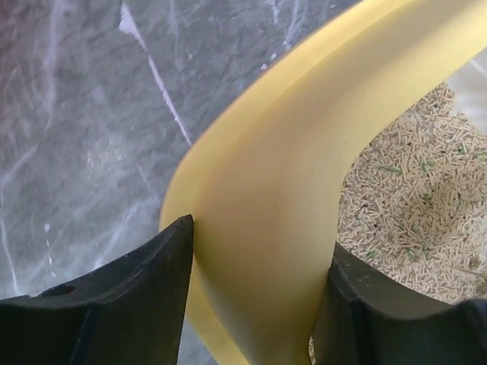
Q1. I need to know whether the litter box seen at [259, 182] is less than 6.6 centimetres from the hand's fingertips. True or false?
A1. True

